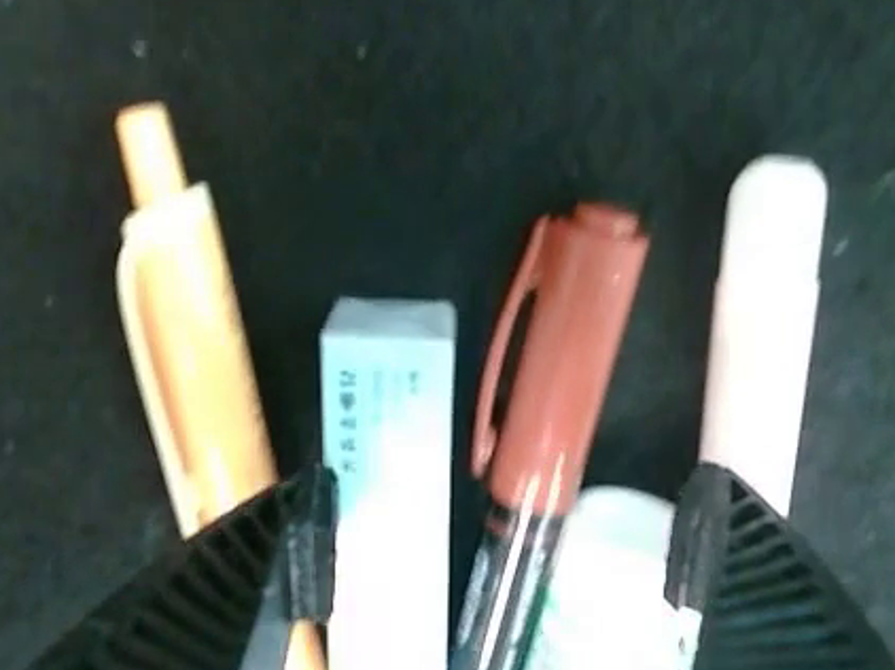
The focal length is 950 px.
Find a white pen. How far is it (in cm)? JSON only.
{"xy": [768, 327], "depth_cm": 13.4}
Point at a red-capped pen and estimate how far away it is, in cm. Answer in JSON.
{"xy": [560, 346], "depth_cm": 13.0}
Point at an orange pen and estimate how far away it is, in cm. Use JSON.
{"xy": [189, 346], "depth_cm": 12.8}
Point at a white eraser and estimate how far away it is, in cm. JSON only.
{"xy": [387, 471], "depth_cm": 13.3}
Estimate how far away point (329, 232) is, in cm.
12.9
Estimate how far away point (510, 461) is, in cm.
13.7
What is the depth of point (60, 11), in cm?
11.6
